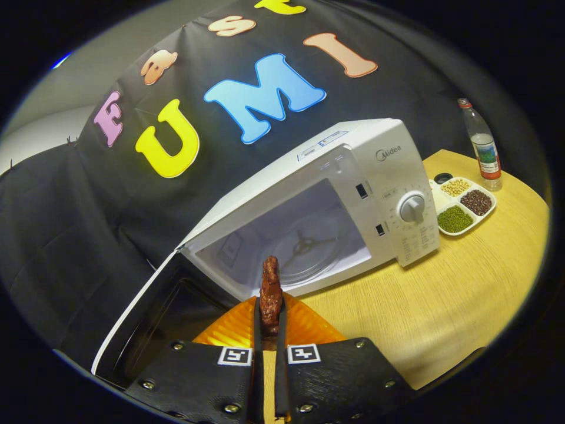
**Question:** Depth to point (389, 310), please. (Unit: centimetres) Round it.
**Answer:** 22

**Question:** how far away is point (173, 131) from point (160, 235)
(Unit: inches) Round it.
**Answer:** 22

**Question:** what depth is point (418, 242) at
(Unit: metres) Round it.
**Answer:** 0.23

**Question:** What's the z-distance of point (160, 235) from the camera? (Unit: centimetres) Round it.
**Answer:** 79

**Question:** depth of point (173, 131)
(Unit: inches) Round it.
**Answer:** 24

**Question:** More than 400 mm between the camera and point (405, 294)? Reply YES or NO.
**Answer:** NO

